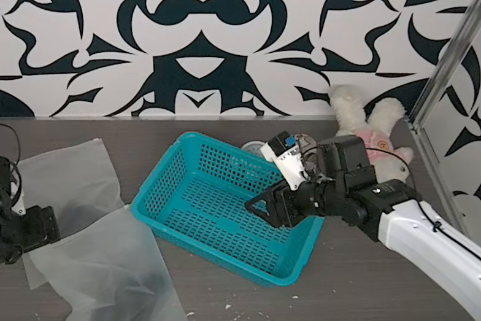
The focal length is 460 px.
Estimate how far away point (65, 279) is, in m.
0.86
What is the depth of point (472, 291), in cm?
49.1
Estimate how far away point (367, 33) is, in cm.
107.9
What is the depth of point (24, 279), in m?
0.93
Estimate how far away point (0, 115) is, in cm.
124.6
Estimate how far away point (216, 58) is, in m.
1.13
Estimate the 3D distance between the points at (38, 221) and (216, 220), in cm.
39.9
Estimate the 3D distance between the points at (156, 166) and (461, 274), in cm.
61.7
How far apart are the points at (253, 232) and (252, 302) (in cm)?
15.5
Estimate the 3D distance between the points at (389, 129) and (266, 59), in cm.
34.3
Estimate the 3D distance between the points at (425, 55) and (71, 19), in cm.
84.4
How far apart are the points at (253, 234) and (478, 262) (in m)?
0.53
